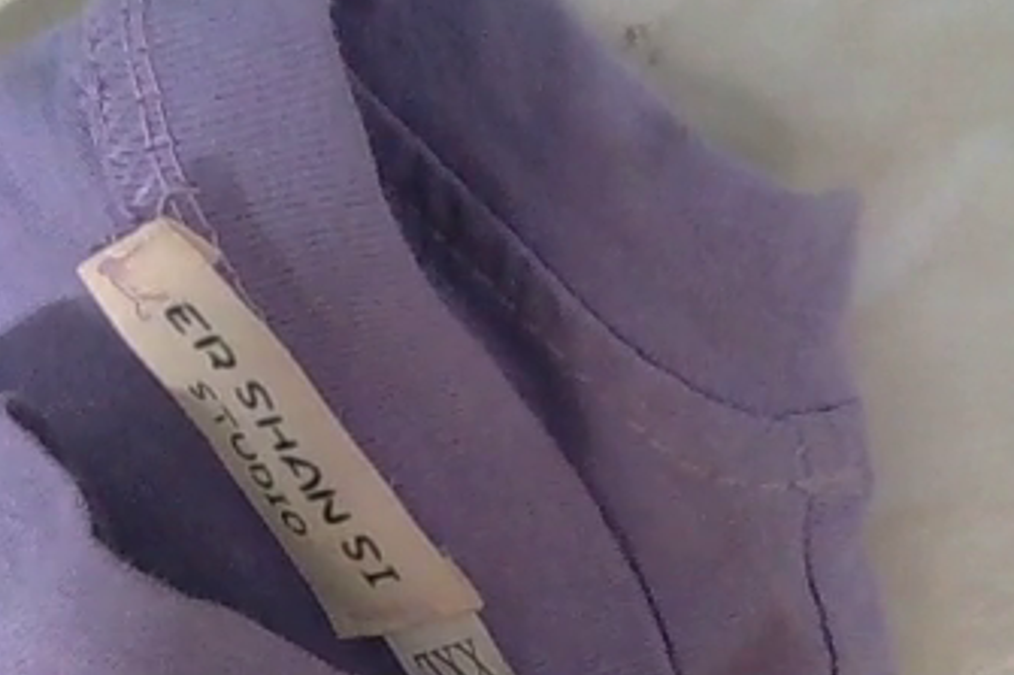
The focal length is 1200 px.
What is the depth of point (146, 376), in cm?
9.9
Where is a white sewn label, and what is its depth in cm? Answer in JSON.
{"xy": [279, 470], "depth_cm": 9.6}
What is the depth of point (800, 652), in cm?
9.5
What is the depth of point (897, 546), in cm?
10.3
